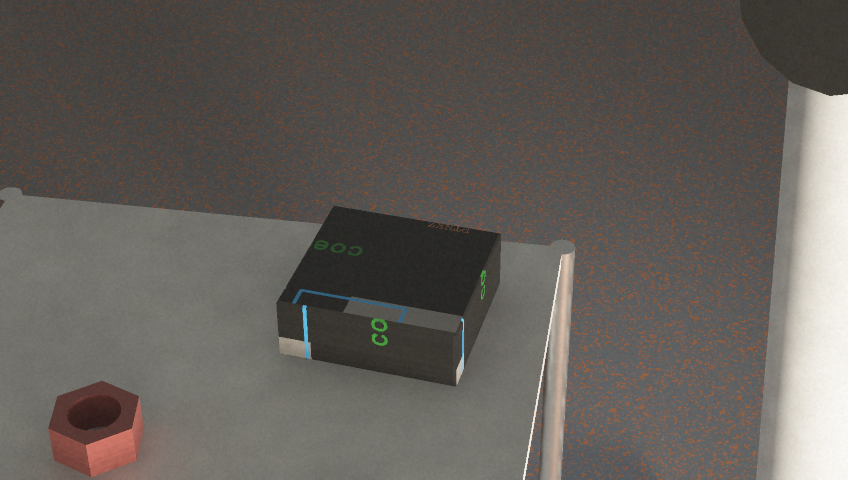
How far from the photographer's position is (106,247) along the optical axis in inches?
29.27

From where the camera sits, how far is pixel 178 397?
25.98 inches

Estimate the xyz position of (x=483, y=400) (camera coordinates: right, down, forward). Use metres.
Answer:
(0.024, 0.065, 0.658)

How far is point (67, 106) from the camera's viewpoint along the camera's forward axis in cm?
206.0

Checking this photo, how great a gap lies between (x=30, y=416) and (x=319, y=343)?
119 mm

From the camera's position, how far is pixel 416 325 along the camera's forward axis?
65.2 centimetres

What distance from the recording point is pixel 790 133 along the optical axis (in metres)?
0.761

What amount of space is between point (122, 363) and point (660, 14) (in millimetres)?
1676

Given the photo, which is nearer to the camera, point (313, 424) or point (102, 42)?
point (313, 424)

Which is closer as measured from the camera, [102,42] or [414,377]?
[414,377]

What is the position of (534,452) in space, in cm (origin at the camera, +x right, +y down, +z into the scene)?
(10.5, 20.2, 154.6)

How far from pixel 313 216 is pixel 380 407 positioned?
1.216 m

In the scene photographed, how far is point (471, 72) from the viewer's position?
2124 millimetres

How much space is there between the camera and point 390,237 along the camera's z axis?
2.298 ft

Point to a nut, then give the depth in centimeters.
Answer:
(102, 442), 61.6 centimeters

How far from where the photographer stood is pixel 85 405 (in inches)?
25.10

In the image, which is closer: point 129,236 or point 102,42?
point 129,236
